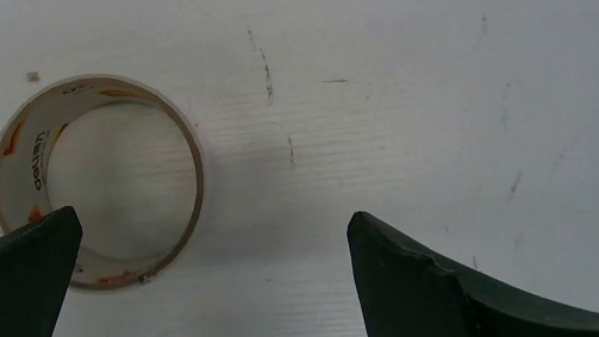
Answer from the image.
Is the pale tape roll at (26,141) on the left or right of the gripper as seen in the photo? For the pale tape roll at (26,141), it's left.
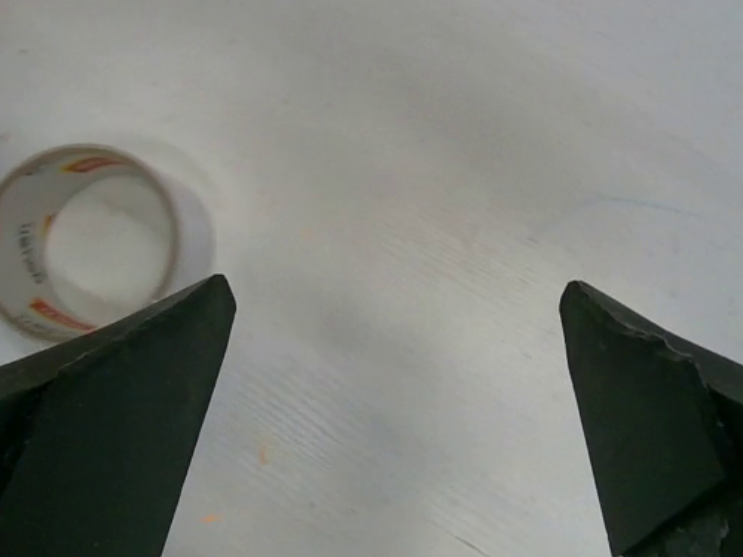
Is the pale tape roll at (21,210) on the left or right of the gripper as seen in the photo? For the pale tape roll at (21,210), it's left.
